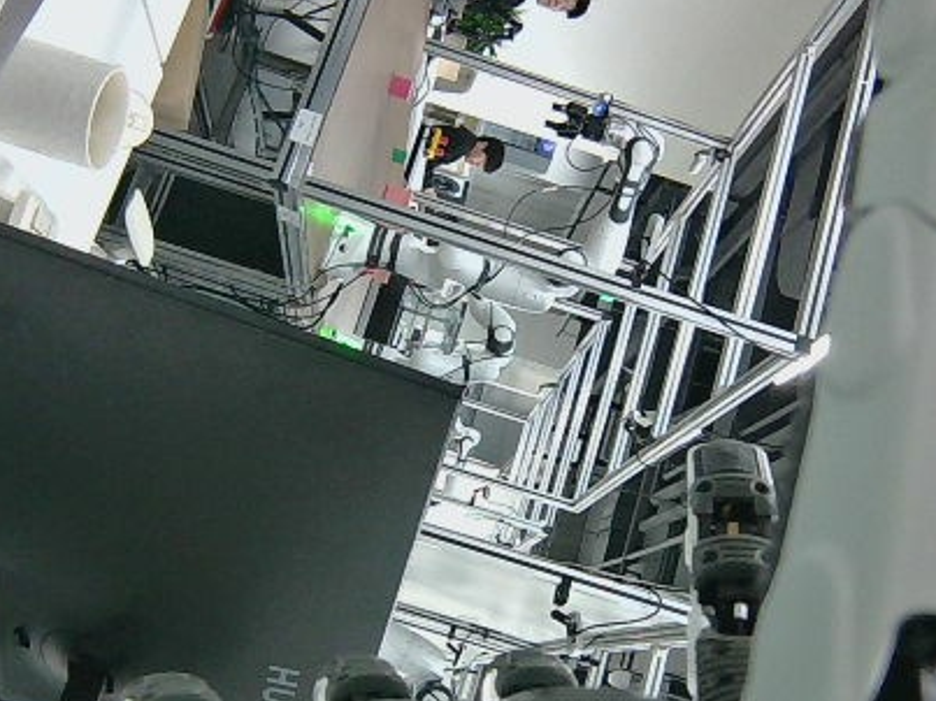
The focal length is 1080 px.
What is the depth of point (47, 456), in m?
0.54
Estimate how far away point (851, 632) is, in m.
0.08
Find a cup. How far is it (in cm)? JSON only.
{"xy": [59, 103], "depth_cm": 80.9}
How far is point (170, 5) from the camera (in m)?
1.18
